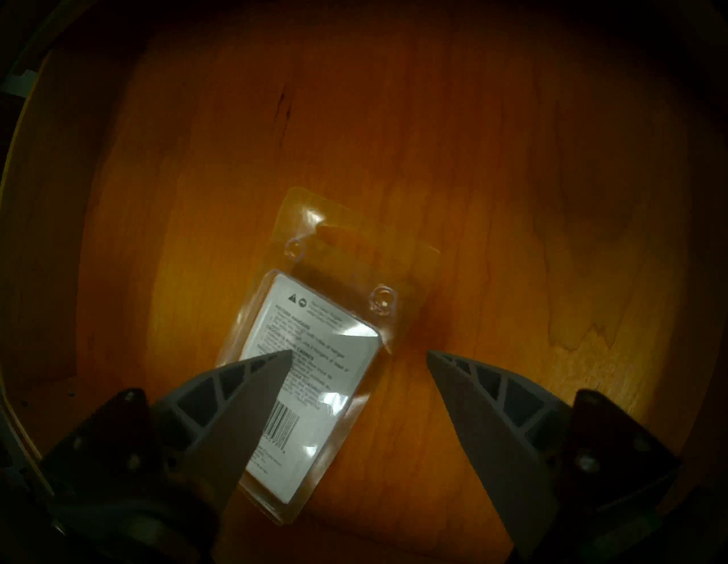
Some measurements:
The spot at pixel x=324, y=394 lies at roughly 0.115 m from the camera.
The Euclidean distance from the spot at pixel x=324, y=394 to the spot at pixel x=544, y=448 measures 0.082 m.
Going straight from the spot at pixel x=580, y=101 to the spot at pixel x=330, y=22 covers 0.132 m.
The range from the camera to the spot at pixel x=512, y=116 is 0.111 m.
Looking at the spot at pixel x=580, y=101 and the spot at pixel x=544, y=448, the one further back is the spot at pixel x=580, y=101.
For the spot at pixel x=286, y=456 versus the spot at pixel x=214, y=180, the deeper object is the spot at pixel x=214, y=180.
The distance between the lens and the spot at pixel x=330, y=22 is 0.128 m.
